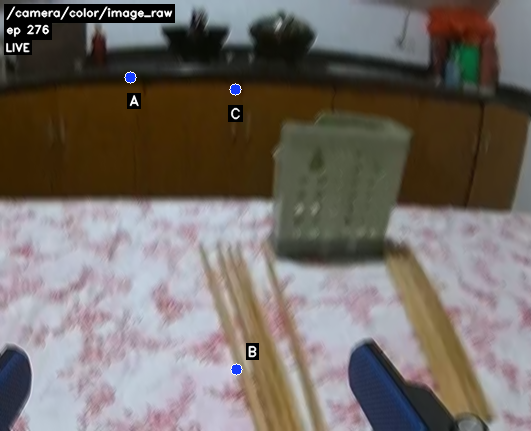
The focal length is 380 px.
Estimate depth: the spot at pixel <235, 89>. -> 142.8 centimeters, roughly.
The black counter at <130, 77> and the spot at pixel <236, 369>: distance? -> The distance is about 135.6 centimeters.
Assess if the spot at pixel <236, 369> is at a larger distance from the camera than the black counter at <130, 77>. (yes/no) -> no
